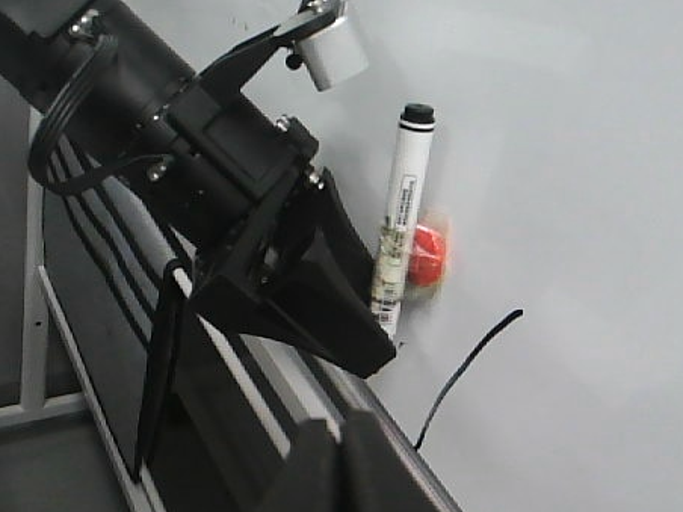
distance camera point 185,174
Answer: 29.4 centimeters or so.
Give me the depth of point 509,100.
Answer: Its depth is about 29.6 centimeters.
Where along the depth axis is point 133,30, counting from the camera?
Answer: The camera is 29.0 centimeters from point 133,30.
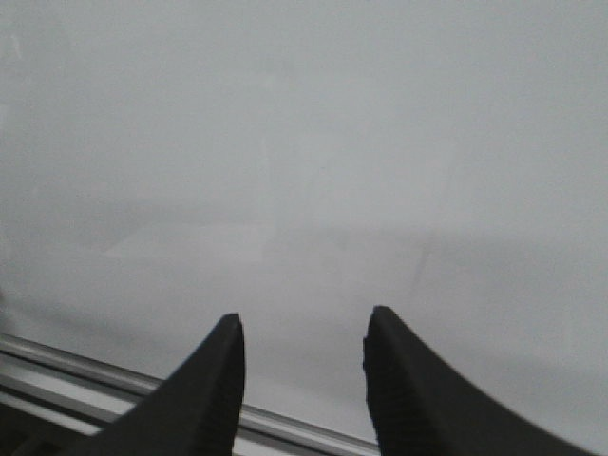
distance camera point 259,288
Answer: 29.2 centimeters or so.
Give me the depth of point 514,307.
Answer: Its depth is about 23.6 centimeters.
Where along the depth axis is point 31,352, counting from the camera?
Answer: The camera is 40.1 centimeters from point 31,352.
